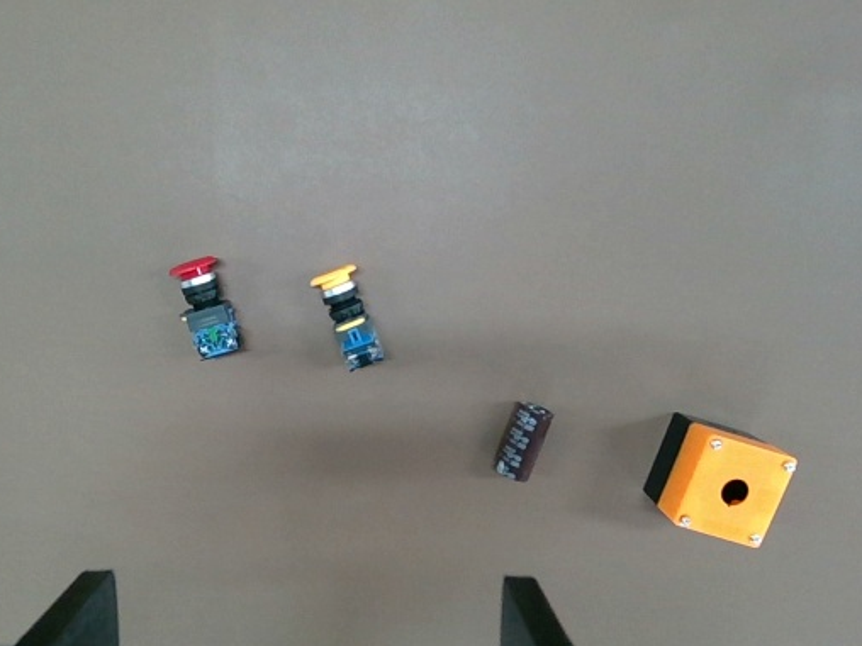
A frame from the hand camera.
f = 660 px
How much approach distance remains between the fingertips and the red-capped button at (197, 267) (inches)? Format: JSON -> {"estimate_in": 14.1}
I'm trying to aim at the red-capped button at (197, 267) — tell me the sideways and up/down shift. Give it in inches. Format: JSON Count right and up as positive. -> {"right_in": -4.4, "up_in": 3.4}
